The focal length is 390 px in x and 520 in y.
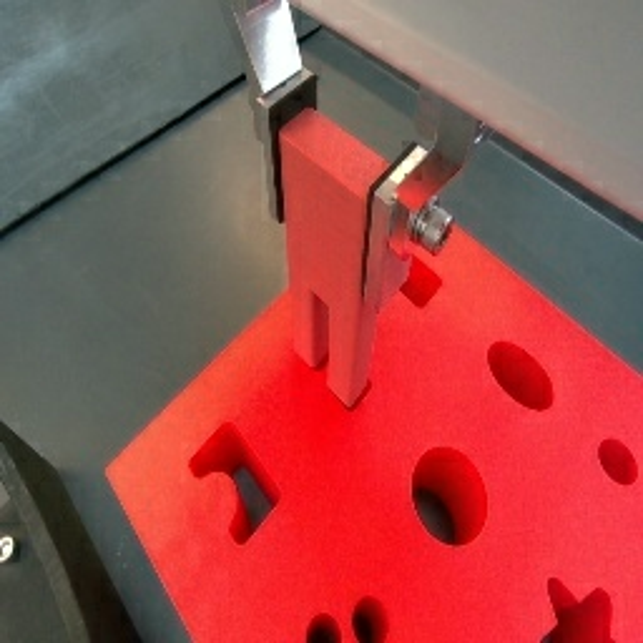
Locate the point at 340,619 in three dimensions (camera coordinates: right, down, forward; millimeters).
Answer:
(11, 92, 161)

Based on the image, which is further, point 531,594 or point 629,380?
point 629,380

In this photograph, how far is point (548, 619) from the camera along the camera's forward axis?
0.161 metres

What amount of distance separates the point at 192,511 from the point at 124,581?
0.072 m

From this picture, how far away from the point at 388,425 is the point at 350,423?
0.019 metres

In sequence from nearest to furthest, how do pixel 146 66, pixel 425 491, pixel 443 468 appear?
pixel 443 468 → pixel 425 491 → pixel 146 66

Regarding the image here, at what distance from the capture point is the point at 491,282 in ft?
0.786

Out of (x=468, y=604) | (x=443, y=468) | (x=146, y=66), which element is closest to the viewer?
(x=468, y=604)

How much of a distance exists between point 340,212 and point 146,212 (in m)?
0.257

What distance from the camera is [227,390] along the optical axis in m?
0.206

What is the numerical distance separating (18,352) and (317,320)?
226mm

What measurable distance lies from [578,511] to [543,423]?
0.033 meters

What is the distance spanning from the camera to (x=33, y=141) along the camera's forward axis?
32.4cm

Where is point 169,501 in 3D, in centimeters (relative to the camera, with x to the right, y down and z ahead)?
(-6.7, 6.2, 18.0)

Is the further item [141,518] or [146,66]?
[146,66]

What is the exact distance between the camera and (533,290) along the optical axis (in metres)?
0.238

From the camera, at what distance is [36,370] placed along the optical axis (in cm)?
26.4

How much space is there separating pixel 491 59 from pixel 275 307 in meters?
0.172

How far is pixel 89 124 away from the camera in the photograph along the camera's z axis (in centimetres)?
34.3

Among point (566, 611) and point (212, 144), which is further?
point (212, 144)

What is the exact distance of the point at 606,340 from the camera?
28.2 cm

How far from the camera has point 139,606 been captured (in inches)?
8.17

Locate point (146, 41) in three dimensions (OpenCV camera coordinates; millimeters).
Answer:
(-158, -198, 367)
